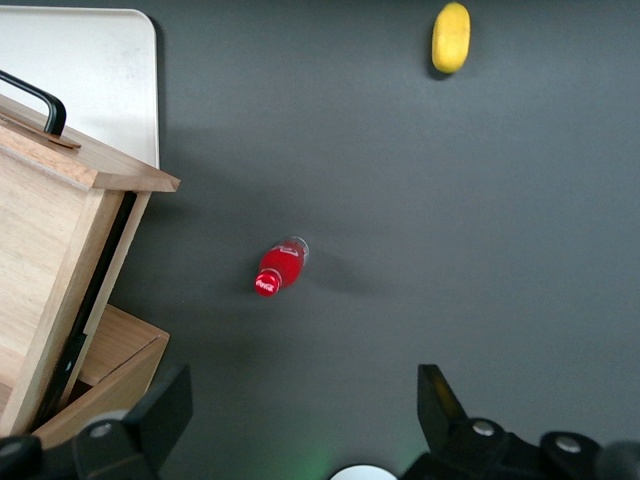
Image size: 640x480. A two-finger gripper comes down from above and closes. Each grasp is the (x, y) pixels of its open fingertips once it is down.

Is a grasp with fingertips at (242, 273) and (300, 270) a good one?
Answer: Yes

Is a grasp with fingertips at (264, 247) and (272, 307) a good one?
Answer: Yes

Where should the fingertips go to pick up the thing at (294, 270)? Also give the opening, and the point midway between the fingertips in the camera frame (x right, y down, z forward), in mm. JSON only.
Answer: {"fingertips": [[247, 262], [295, 293]], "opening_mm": 65, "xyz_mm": [-60, 43, 442]}

